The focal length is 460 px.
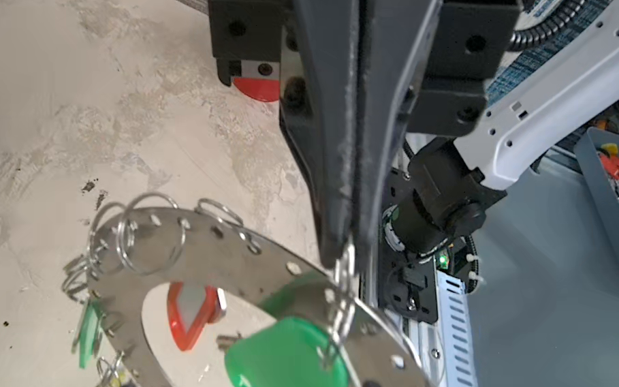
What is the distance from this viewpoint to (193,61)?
61.2 cm

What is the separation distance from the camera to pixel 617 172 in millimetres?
878

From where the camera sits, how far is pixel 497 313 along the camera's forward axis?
1.989 feet

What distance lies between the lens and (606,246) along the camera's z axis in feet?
2.578

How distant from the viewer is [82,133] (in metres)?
0.472

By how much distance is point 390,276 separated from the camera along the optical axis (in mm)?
549

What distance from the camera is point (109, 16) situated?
58.7cm

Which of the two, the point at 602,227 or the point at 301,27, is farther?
the point at 602,227

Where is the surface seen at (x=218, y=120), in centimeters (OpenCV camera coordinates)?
(-12.0, -8.9, 57.2)

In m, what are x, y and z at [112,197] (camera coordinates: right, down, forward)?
(-0.204, 0.003, 0.449)

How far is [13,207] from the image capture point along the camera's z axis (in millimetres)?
398

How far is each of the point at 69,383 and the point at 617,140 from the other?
3.117 feet

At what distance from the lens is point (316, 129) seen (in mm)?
111

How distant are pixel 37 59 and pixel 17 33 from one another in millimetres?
48

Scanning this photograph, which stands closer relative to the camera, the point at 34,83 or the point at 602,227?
the point at 34,83

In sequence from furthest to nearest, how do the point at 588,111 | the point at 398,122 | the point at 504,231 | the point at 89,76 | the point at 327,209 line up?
the point at 504,231, the point at 89,76, the point at 588,111, the point at 398,122, the point at 327,209

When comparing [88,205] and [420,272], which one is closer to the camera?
[88,205]

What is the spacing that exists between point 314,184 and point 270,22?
0.069 m

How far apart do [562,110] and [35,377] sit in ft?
1.574

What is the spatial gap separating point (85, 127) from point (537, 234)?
638mm

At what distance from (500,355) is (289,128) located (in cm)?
50.3

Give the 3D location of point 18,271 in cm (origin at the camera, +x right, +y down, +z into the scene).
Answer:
(-25.2, 6.3, 37.4)

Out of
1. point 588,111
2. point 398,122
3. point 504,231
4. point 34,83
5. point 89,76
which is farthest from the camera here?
point 504,231
